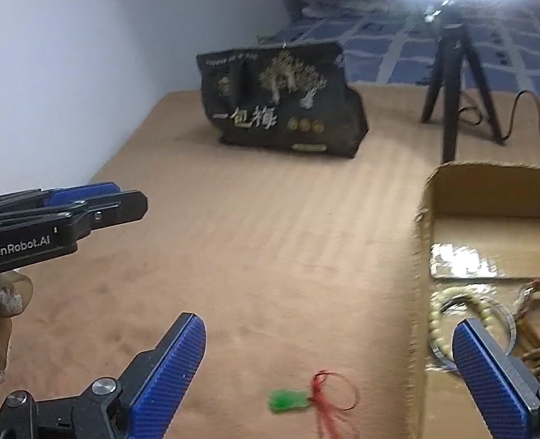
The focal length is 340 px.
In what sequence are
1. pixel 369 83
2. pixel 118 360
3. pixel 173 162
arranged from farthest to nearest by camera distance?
pixel 369 83
pixel 173 162
pixel 118 360

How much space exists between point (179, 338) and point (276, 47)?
0.373 metres

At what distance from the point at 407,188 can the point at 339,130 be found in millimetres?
111

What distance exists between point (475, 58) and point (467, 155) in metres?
0.126

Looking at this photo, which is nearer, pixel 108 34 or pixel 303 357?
pixel 303 357

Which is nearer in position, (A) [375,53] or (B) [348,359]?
(B) [348,359]

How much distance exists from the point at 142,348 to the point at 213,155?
1.020 feet

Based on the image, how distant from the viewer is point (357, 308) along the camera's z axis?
11.02 inches

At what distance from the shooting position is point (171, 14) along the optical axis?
0.689 m

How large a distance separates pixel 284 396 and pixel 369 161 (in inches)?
11.55

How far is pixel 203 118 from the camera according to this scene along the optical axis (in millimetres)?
627

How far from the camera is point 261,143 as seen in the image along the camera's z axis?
0.491m

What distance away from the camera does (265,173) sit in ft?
1.483

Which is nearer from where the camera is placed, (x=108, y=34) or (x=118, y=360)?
(x=118, y=360)

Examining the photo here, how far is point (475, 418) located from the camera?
0.178 meters

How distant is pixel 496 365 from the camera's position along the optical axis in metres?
0.075

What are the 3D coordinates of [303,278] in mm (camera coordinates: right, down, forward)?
(31, 55, 319)

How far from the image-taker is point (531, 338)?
0.188 m

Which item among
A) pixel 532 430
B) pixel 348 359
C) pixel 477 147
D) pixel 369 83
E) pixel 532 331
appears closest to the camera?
pixel 532 430

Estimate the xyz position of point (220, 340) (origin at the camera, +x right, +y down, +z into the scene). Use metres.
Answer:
(-0.047, 0.109, 0.298)

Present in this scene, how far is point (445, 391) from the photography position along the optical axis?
20.0 centimetres

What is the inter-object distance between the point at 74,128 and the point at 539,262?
2.397ft

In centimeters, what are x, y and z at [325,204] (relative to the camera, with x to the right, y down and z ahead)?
(6.1, -1.6, 38.0)
